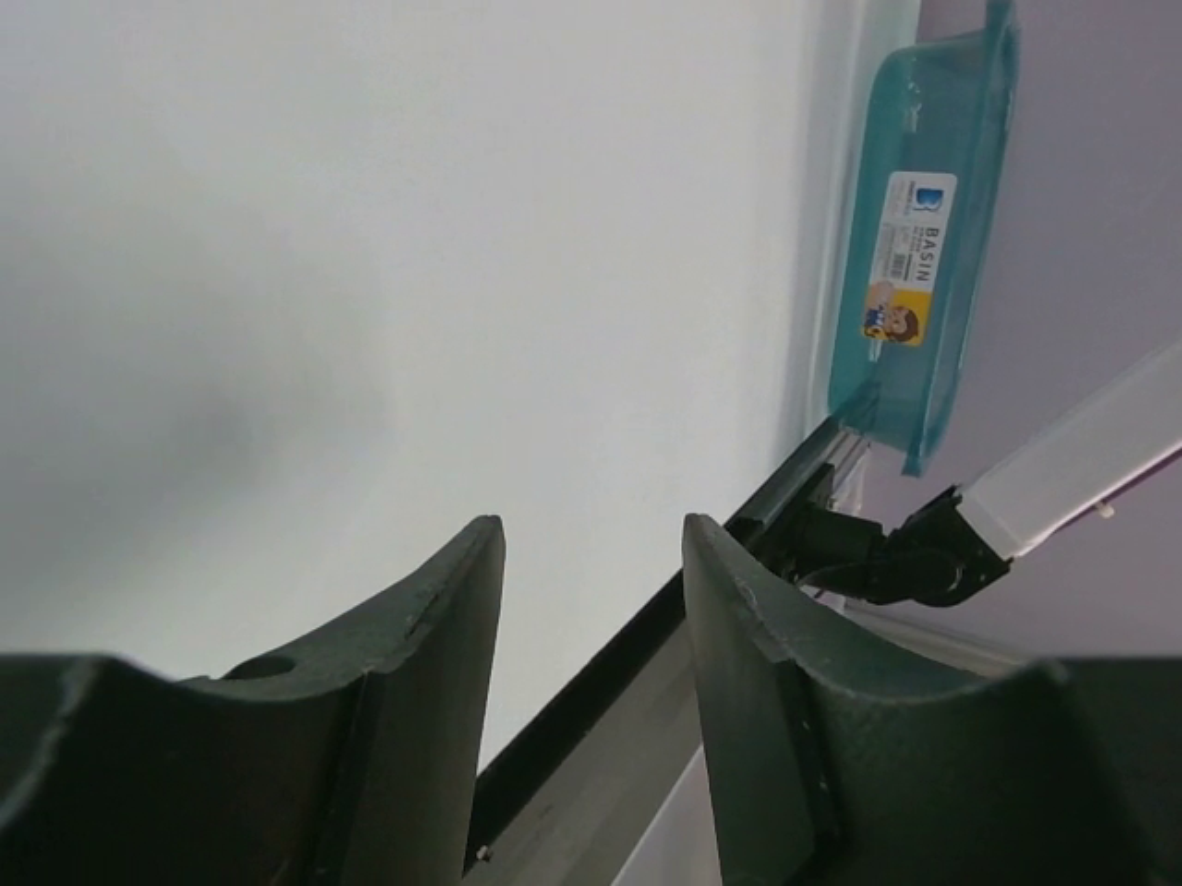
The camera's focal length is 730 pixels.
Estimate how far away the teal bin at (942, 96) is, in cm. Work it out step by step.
True size ≈ 30.1 cm
Edge pixels: (884, 442), (951, 40)
Size in pixels = sqrt((951 - 884)^2 + (442 - 40)^2) = 408 px
Distance = focal length * true size / size in pixels = 730 * 30.1 / 408 = 53.9 cm
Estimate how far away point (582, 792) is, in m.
0.339
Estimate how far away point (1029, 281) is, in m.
0.714
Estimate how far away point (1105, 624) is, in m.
0.781
